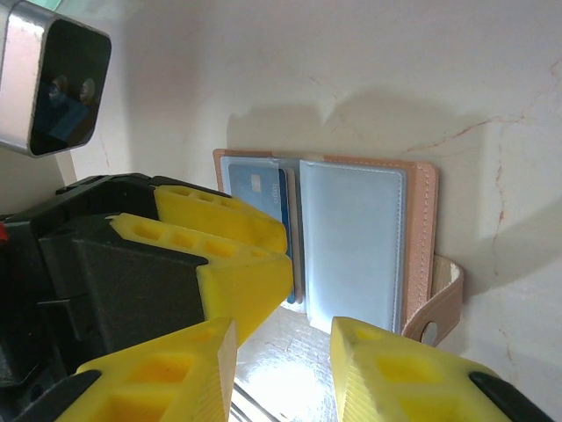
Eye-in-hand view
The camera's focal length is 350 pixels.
Tell me the distance from the viewpoint to pixel (292, 78). Use centimeters.
18.6 centimeters

If I'm looking through this camera, how far away is the card located at (255, 189)? Use centimeters.
21.8 centimeters

So how far is the card located at (255, 189) from pixel (230, 291)? Use centimeters.
11.5 centimeters

